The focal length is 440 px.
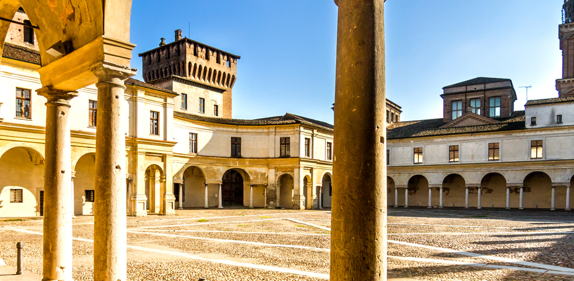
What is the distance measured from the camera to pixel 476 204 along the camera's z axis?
4278 centimetres

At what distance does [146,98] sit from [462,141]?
2945cm

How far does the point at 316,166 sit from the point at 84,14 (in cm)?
3658

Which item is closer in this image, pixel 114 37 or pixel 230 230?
pixel 114 37

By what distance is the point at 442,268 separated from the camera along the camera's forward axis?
35.4 feet

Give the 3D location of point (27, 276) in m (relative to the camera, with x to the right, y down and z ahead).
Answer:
(-5.03, 2.63, 8.17)

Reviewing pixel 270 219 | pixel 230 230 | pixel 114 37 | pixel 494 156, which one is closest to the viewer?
pixel 114 37

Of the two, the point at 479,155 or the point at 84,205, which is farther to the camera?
the point at 479,155

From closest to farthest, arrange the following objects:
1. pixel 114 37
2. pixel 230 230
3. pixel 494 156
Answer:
1. pixel 114 37
2. pixel 230 230
3. pixel 494 156

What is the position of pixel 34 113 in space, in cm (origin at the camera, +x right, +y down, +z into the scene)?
(-1432, -151, 2385)

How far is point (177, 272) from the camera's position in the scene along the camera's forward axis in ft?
31.5

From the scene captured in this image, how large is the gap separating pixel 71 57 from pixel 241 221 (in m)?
19.4

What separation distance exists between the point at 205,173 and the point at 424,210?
1993 centimetres

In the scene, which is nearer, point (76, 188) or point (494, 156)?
point (76, 188)

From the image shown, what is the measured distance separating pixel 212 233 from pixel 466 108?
3768 cm

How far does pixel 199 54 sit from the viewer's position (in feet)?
154

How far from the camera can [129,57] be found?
6005 millimetres

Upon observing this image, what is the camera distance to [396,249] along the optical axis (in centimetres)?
1374

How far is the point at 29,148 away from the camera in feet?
77.5

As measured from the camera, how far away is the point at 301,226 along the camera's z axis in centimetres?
2198

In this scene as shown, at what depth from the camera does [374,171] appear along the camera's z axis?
3.11 meters

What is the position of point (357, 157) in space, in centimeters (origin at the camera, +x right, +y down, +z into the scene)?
(49, 12, 312)

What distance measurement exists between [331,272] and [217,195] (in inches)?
1458
